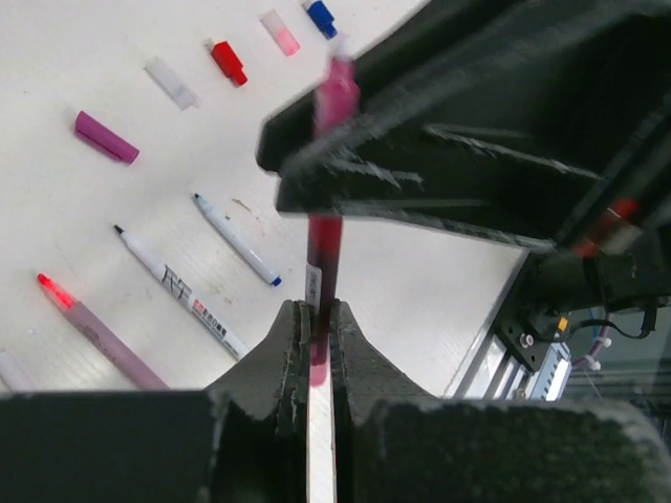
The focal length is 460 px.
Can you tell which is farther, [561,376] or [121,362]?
[561,376]

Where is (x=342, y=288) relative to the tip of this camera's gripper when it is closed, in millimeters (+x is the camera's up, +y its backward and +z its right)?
(-10, -218, 10)

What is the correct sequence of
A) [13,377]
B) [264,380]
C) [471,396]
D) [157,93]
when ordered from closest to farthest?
[264,380] < [13,377] < [157,93] < [471,396]

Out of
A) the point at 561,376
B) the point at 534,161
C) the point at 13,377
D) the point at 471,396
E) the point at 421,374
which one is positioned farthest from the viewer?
the point at 561,376

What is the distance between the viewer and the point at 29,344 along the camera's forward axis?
24.6 cm

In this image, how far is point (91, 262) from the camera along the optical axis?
0.274m

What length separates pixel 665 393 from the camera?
592 mm

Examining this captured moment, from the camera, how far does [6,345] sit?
0.240 m

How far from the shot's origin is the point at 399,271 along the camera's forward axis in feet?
1.326

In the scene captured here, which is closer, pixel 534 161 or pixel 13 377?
pixel 534 161

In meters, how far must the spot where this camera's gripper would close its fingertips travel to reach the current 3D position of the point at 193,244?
0.188

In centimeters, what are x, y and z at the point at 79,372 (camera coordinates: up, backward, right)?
(-6.9, -25.5, -14.7)

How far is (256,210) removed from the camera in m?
0.343

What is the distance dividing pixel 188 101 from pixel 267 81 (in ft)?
0.248

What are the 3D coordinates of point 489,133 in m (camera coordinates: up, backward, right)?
(0.028, -0.111, 0.037)

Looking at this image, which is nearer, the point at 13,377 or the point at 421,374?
the point at 13,377

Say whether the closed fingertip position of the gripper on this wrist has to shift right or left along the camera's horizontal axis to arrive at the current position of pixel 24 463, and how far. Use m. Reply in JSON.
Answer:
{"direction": "left", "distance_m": 0.017}

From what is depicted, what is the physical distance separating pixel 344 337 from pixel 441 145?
51 mm

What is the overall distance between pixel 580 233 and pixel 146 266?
0.250 m

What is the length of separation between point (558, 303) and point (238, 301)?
0.341 meters

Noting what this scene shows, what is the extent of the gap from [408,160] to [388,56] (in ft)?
0.081

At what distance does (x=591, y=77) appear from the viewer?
0.356ft

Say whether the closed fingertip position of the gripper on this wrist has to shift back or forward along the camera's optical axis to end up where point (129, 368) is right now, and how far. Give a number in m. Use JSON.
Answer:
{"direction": "forward", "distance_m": 0.114}

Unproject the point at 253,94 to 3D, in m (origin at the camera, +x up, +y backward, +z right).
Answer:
(0.127, -0.369, -0.067)

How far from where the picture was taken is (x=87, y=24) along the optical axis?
12.23 inches

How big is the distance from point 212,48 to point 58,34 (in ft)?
0.354

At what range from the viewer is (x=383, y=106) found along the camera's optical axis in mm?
100
